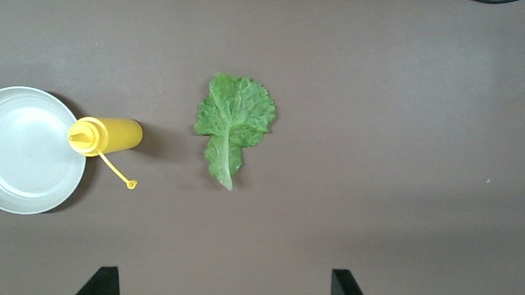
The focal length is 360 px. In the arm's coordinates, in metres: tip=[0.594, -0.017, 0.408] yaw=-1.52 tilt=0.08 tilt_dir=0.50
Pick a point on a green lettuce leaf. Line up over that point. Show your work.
Green lettuce leaf: at (236, 113)
Where the gripper would land: (251, 171)
Gap right in the picture ≈ -0.021 m
Gap up in the picture ≈ 0.090 m
Picture right, in the arm's axes = (cos(yaw), sin(yaw)) = (cos(-1.52), sin(-1.52)) = (0.051, -0.999)
Picture up, in the arm's axes = (-sin(yaw), cos(yaw)) = (0.999, 0.051)
Move = gap right × picture right + gap up × picture up = -0.021 × (0.051, -0.999) + 0.090 × (0.999, 0.051) = (0.089, 0.026) m
New position = tip + move = (0.594, -0.017) + (0.089, 0.026) = (0.683, 0.009) m
Length of the move = √(0.089² + 0.026²) = 0.093 m
Already lined up (within 0.02 m)? 0.093 ≥ 0.02, so no
